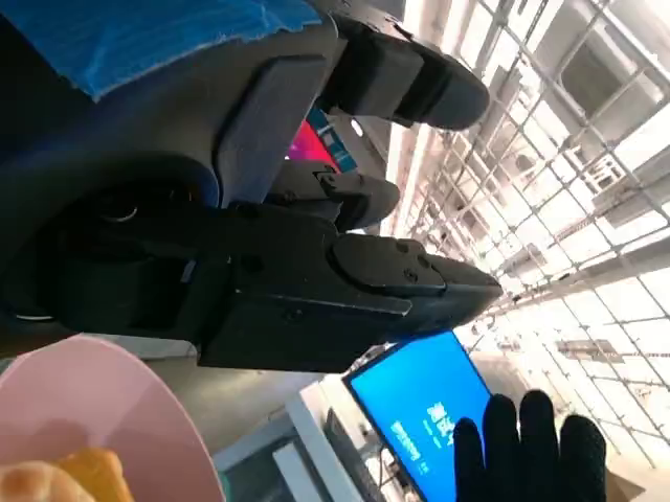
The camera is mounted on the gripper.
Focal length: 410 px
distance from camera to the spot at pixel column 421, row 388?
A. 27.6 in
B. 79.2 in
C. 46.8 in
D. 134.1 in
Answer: C
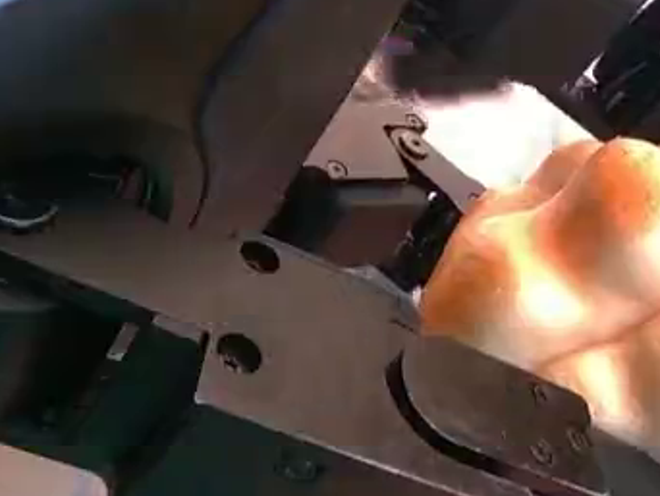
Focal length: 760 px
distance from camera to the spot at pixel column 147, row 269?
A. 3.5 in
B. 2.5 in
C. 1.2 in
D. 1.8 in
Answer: B
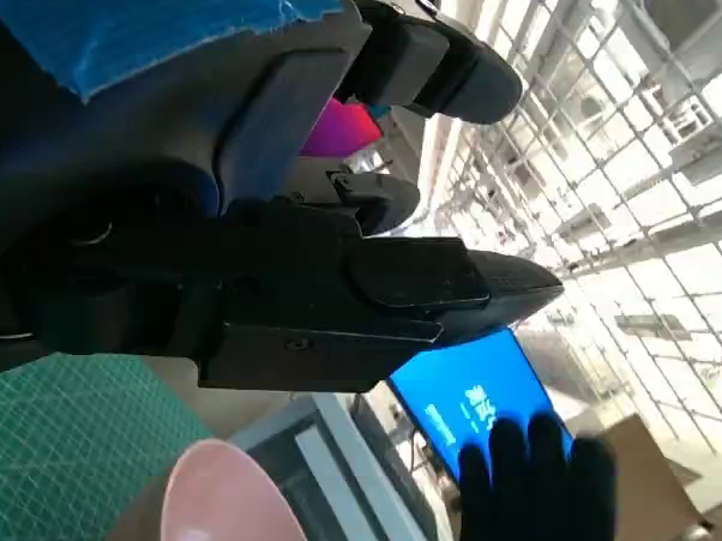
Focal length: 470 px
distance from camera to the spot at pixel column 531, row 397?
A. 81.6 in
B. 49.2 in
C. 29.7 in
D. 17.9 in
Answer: B
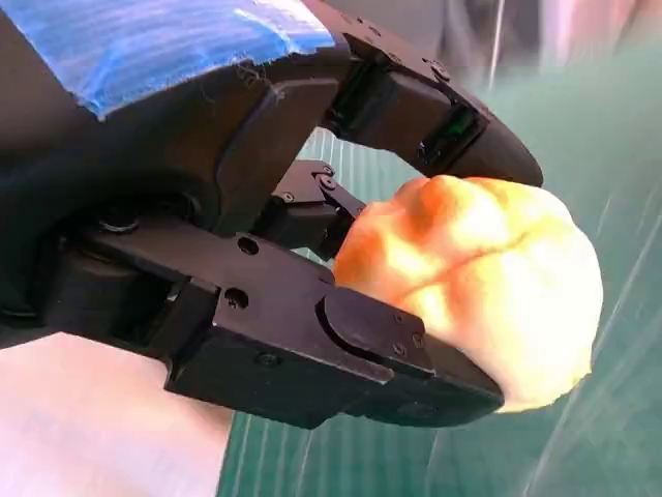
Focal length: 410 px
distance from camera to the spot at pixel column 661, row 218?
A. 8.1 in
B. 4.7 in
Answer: A
